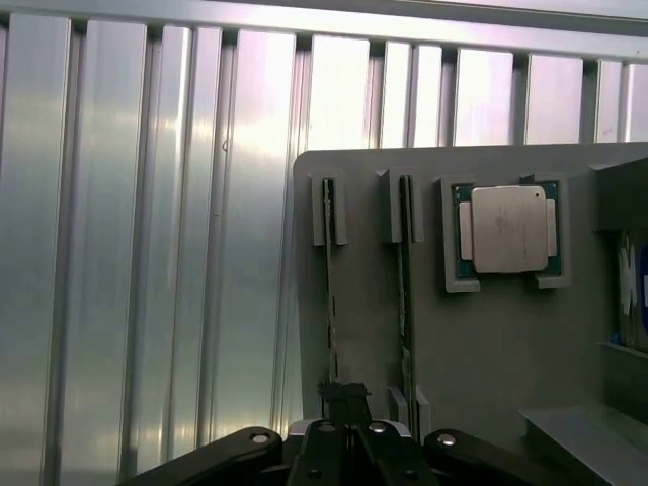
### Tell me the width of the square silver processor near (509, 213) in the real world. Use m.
0.038 m

